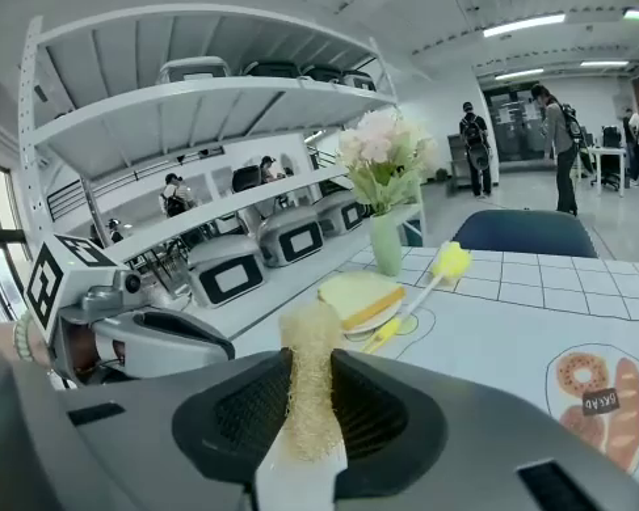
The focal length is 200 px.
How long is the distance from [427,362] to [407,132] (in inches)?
11.39

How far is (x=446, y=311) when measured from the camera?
0.848 feet

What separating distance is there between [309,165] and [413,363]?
3.842 m

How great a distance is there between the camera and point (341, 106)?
111.3 centimetres

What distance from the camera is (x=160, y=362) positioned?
0.103 m

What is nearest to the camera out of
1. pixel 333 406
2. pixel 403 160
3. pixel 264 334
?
pixel 333 406

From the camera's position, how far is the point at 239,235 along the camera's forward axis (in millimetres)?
794

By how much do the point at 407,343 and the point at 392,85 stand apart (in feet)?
5.778

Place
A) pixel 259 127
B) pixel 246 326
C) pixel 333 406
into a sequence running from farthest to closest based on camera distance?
1. pixel 259 127
2. pixel 246 326
3. pixel 333 406

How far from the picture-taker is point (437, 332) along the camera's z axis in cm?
23.2

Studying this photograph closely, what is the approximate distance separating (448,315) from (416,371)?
0.747 feet

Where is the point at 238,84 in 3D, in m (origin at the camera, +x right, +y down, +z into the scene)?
(-0.295, -0.636, 0.564)

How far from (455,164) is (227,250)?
15.023 ft

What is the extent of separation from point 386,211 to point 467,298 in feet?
0.651

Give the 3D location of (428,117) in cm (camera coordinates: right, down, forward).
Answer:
(228.9, -286.8, 335.9)

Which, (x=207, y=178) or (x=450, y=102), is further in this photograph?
(x=207, y=178)

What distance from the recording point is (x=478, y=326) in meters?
0.212

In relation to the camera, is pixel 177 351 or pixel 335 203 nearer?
pixel 177 351

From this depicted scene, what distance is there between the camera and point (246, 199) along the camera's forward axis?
621 millimetres

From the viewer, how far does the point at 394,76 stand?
3184 millimetres

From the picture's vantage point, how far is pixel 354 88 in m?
0.942

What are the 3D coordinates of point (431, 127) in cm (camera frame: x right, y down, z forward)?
(236.1, -267.3, 344.9)

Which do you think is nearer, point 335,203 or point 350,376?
point 350,376
